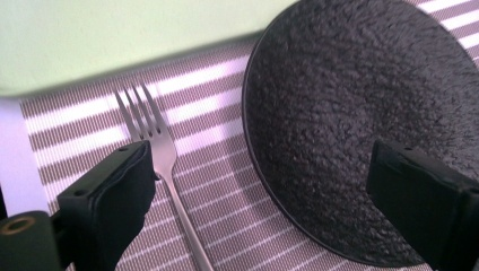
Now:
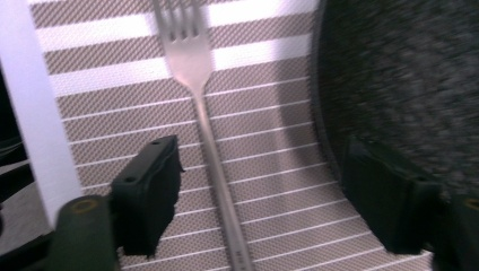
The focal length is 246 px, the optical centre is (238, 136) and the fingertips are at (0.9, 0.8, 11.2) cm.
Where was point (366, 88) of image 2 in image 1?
[295, 146]
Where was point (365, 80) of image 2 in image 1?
[292, 140]
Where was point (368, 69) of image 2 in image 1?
[292, 132]
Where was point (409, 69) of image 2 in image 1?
[321, 127]
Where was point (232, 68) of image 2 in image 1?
[192, 151]
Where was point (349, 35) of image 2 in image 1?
[270, 113]
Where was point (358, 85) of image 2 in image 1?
[288, 145]
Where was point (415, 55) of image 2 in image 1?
[321, 117]
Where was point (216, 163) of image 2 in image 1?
[191, 231]
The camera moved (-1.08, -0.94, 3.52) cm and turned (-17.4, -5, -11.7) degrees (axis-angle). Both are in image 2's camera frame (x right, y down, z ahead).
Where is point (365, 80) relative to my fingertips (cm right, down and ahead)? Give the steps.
Same point in image 1: (292, 140)
Lens distortion: small
Corrected for the turn = (292, 140) rotated by (17.4, 5, 11.7) degrees = (323, 77)
Shift in x = 323 - 365 = -42 px
Pixels from centre = 323 - 238 = 85 px
Depth = (focal length × move right - pixels from centre × move ahead) / shift = (246 × (-1.08) - 85 × 3.52) / (-42) = (-265.68 - 299.2) / (-42) = -564.88 / (-42) = 13.4 cm
Right of the camera = (x - centre x) × depth / focal length = (365 - 238) × 13.4 / 246 = 6.9 cm
Down from the camera = (y - centre y) × depth / focal length = (80 - 136) × 13.4 / 246 = -3.1 cm
Offset = (right, down, depth) - fingertips = (6.9, -3.1, 13.4) - (0.9, 0.8, 11.2) = (6.0, -3.9, 2.2) cm
Between the fingers? no
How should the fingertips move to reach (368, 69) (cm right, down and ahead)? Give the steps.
Same point in image 1: (292, 132)
Lens distortion: small
Corrected for the turn = (292, 132) rotated by (17.4, 5, 11.7) degrees = (326, 68)
Shift in x = 326 - 368 = -42 px
Pixels from centre = 326 - 238 = 88 px
Depth = (focal length × move right - pixels from centre × move ahead) / shift = (246 × (-1.08) - 88 × 3.52) / (-42) = (-265.68 - 309.76) / (-42) = -575.44 / (-42) = 13.7 cm
Right of the camera = (x - centre x) × depth / focal length = (368 - 238) × 13.7 / 246 = 7.2 cm
Down from the camera = (y - centre y) × depth / focal length = (69 - 136) × 13.7 / 246 = -3.7 cm
Offset = (right, down, depth) - fingertips = (7.2, -3.7, 13.7) - (0.9, 0.8, 11.2) = (6.3, -4.5, 2.5) cm
Between the fingers? no
